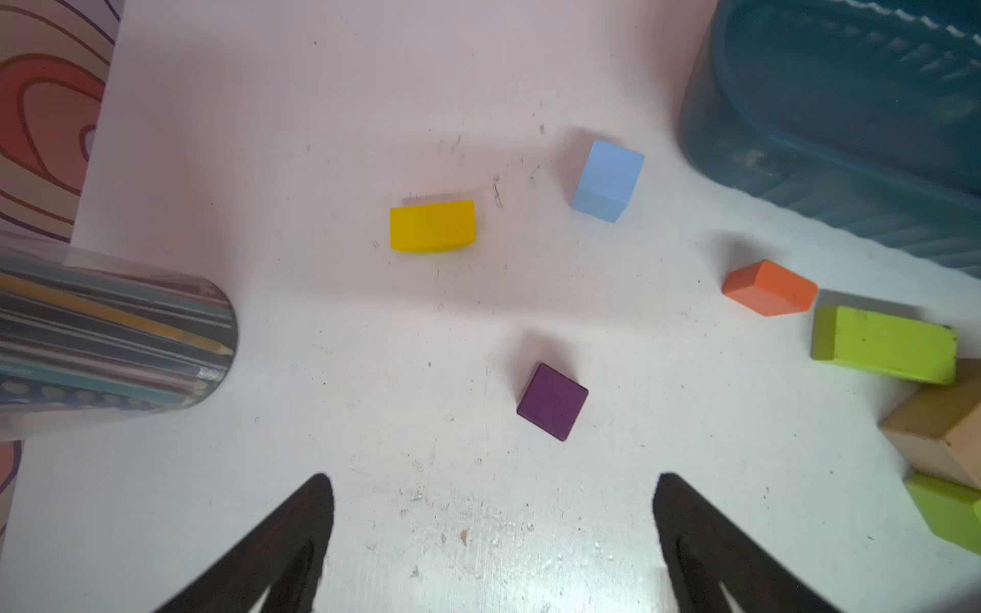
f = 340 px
Operator: After mirroring the image top-to-bottom, which would appear higher, the light blue cube at pixel 611,173 or the green block at pixel 890,346?
Robot: the green block
Operator: To check whether a tray fits between them, you run a ruler from the light blue cube at pixel 611,173 toward the yellow cube at pixel 430,228. Which way in the picture does it point, left or right?
Robot: left
Operator: If the image were mistakenly rotated 180 degrees, which side of centre would the orange block at pixel 761,286 land on, right or left?
Robot: left
Operator: Which would be the incorrect pick if the instruction was 'take the one on the right in this view', the light blue cube at pixel 611,173 or the orange block at pixel 761,286?
Robot: the light blue cube
Operator: If the picture were flipped upside down, would the light blue cube at pixel 611,173 be below the green block at pixel 890,346?
Robot: yes
Operator: To carry the green block at pixel 890,346 over to the yellow cube at pixel 430,228, should the arm head toward the left side of the frame?
Robot: yes
